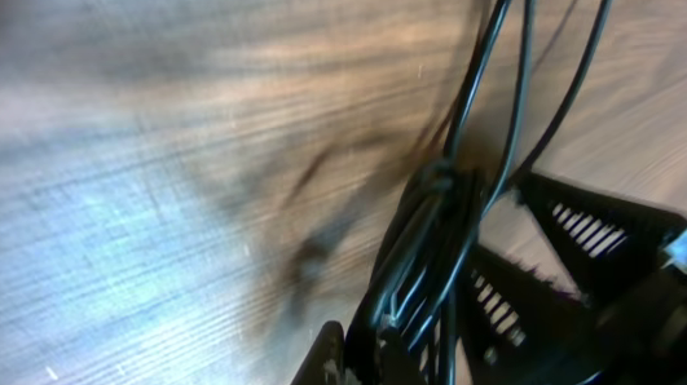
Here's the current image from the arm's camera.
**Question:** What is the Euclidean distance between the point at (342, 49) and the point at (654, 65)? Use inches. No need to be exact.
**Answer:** Roughly 10 in

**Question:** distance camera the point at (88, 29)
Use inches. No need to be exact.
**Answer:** Roughly 4 in

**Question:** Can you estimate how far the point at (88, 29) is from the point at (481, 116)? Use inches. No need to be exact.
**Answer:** Roughly 6 in

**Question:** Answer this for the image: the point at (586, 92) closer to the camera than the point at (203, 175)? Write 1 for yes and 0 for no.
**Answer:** 0

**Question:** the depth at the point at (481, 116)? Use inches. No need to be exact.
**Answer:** Roughly 7 in

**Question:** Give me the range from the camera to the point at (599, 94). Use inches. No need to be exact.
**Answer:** Roughly 10 in

